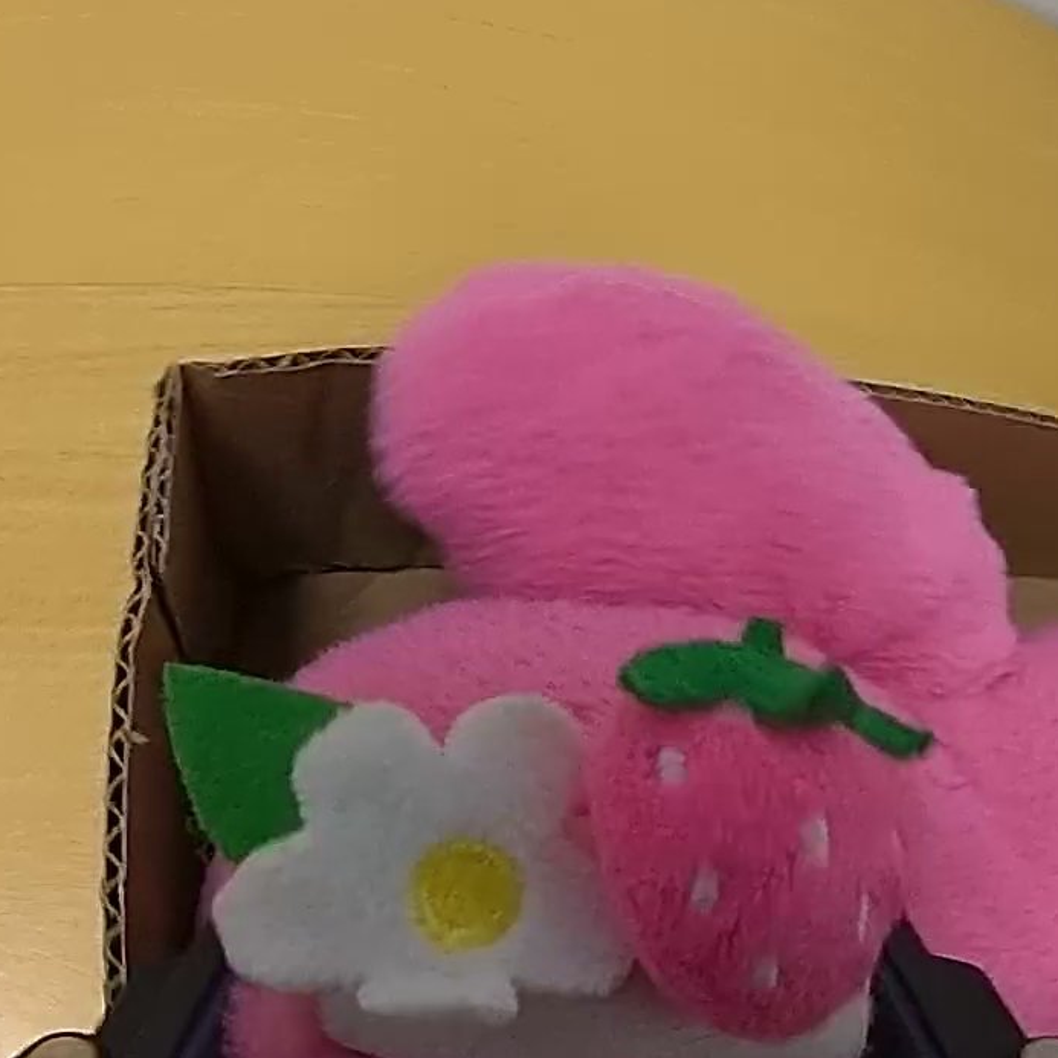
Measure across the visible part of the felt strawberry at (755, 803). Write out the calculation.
Physical size: about 3.1 cm
Endpoints: (662, 989), (824, 666)
Size in pixels = sqrt((824 - 662)^2 + (989 - 666)^2) = 361 px
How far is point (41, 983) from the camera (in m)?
0.17
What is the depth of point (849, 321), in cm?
30.9
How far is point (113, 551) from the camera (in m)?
0.21
